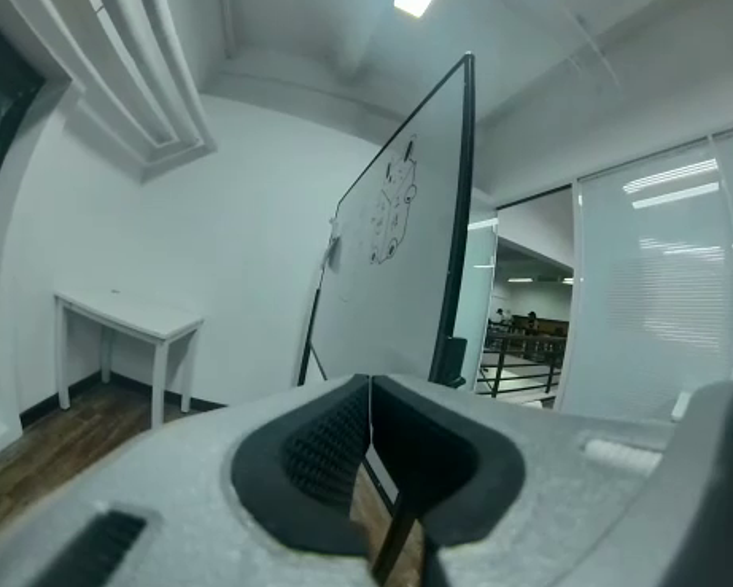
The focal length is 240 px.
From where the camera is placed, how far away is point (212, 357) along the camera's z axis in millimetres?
1700

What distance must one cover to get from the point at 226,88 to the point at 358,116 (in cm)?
135.2

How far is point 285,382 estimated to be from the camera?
74.10 inches

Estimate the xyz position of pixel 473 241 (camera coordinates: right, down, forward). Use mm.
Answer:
(1121, -534, 2349)

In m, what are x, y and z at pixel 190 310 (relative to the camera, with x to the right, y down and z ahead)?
(-1.351, 0.167, 1.625)

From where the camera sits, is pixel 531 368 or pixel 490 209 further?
pixel 531 368

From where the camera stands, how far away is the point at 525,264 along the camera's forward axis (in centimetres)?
337.9

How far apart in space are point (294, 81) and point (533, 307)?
4.514 meters

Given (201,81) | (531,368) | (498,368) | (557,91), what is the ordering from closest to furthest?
(201,81) → (557,91) → (498,368) → (531,368)

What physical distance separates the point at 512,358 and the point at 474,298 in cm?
169.9

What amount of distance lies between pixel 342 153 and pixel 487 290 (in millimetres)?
2018

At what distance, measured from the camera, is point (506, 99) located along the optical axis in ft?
6.627

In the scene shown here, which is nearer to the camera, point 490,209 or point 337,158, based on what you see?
point 337,158

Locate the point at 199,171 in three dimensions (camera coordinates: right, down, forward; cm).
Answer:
(-136.9, -95.6, 156.4)

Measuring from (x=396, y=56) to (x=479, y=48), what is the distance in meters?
0.853

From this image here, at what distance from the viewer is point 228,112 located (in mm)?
1578

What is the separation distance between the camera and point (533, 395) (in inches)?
127.93

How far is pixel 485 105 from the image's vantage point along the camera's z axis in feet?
7.190

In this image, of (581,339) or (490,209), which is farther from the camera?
(490,209)

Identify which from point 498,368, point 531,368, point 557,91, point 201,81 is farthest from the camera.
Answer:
point 531,368

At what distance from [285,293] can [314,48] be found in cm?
251.3

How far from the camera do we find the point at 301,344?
1896 mm

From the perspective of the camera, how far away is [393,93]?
2.125 meters
